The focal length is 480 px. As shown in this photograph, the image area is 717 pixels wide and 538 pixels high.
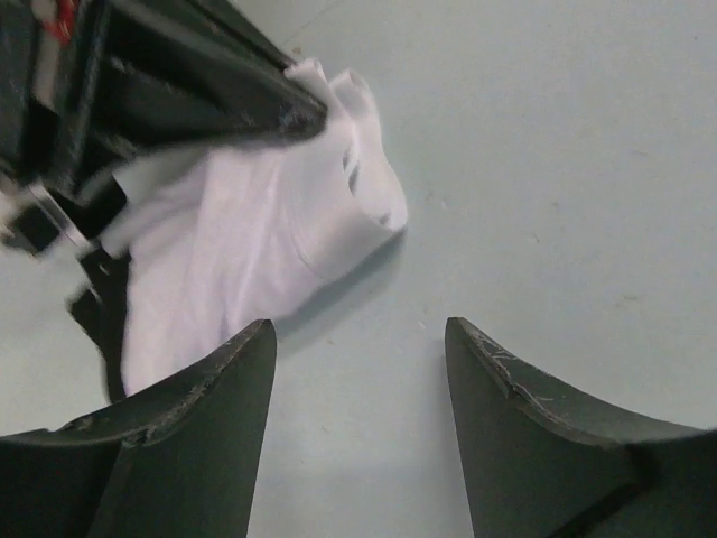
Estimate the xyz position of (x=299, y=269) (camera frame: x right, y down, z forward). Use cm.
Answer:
(-2.1, 0.0, 17.7)

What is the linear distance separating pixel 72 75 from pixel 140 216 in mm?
98

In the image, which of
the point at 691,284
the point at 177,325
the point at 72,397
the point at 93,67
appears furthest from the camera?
the point at 72,397

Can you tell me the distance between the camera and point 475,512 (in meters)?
0.11

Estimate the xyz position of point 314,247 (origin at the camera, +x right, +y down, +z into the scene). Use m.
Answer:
(-0.016, -0.008, 0.173)

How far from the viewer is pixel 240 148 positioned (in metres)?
0.20

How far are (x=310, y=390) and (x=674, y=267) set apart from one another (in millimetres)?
137

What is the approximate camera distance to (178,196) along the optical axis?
238mm

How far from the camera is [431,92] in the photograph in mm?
170

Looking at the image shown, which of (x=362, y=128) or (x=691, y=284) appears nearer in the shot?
(x=691, y=284)

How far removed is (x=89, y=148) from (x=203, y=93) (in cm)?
5.4

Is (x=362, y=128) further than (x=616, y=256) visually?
Yes

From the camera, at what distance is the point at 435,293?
16.5 cm

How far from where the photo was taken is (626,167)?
0.13 m

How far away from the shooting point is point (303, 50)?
21.3cm

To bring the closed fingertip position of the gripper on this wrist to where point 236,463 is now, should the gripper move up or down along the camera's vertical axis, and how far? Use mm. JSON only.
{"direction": "down", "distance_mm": 23}

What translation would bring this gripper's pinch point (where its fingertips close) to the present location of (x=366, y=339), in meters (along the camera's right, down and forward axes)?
(0.003, 0.007, 0.033)

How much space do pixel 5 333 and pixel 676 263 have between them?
0.52m

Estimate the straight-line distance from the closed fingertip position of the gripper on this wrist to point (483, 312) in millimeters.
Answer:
40

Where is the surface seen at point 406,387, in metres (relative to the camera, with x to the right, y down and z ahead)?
(0.017, 0.042, 0.171)

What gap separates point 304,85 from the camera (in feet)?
0.59

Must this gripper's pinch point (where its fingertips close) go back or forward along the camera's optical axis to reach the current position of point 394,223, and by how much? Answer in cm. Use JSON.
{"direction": "forward", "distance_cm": 2.1}

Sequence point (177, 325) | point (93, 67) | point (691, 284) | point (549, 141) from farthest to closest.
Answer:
point (177, 325) > point (93, 67) > point (549, 141) > point (691, 284)

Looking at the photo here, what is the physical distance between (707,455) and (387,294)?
0.456 feet

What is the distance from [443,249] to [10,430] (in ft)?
1.47

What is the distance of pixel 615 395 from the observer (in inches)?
5.07

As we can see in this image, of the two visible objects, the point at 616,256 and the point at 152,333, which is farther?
the point at 152,333
